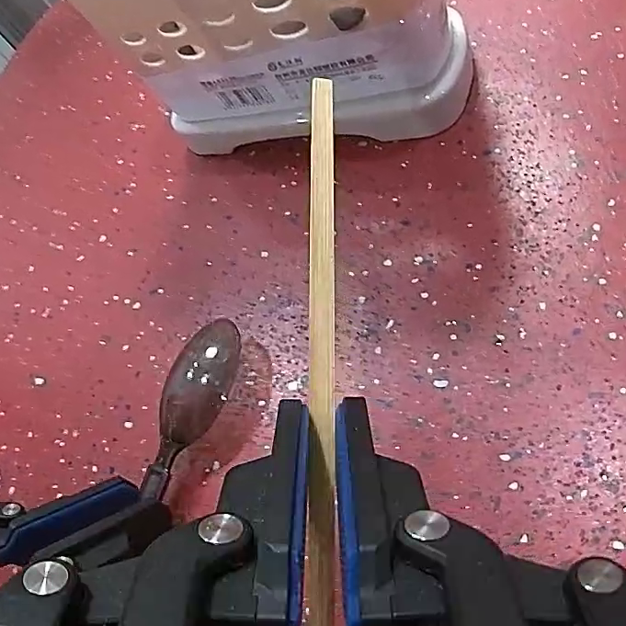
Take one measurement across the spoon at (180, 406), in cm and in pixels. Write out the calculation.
Actual size ≈ 2.2 cm
Edge pixels: (161, 398), (214, 421)
Size in pixels = sqrt((214 - 161)^2 + (421 - 398)^2) = 58 px
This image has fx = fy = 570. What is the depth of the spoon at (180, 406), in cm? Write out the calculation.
Depth = focal length * actual size / size in pixels = 570 * 2.2 / 58 = 21.6 cm
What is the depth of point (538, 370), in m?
0.175
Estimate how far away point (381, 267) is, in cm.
22.0
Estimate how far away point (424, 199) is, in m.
0.228
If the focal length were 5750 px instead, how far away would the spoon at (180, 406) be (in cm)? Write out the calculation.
Depth = focal length * actual size / size in pixels = 5750 * 2.2 / 58 = 218.1 cm
